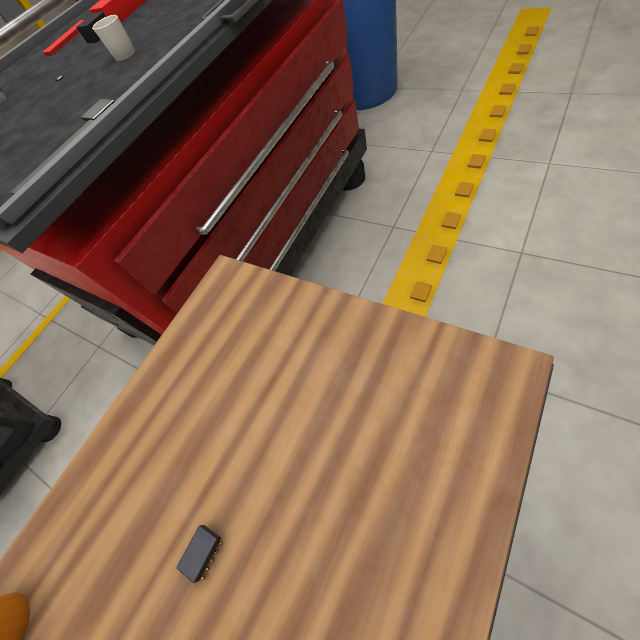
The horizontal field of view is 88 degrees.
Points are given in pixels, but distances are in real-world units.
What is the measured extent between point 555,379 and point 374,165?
4.832ft

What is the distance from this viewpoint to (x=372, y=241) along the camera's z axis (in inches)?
66.66

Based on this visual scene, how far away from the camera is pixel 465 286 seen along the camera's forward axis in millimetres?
1455

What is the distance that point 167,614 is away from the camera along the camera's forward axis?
15.72 inches

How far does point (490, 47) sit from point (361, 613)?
3124mm

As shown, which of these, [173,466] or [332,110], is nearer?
[173,466]

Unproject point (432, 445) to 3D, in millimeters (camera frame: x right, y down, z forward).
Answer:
(144, 161, 422)

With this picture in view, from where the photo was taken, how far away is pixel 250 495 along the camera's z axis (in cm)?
44.2

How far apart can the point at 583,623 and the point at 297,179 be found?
1614 mm

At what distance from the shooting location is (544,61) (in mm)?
2066

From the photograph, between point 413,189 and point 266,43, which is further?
point 413,189

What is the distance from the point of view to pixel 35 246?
0.82m

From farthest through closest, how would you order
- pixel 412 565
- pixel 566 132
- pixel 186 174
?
1. pixel 566 132
2. pixel 186 174
3. pixel 412 565

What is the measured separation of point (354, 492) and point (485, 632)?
178 mm

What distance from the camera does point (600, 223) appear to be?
4.767ft

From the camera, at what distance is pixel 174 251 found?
2.992ft

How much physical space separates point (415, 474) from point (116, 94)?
1.02 metres

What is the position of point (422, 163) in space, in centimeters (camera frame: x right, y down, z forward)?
(58.7, -89.6, 188.0)

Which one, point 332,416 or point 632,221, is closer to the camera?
point 332,416

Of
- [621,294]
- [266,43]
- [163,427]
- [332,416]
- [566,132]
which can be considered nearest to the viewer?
[332,416]

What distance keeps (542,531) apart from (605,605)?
0.659 feet

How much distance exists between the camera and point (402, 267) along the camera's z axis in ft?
5.15

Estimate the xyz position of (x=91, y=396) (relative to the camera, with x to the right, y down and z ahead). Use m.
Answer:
(-1.133, 0.379, 1.628)
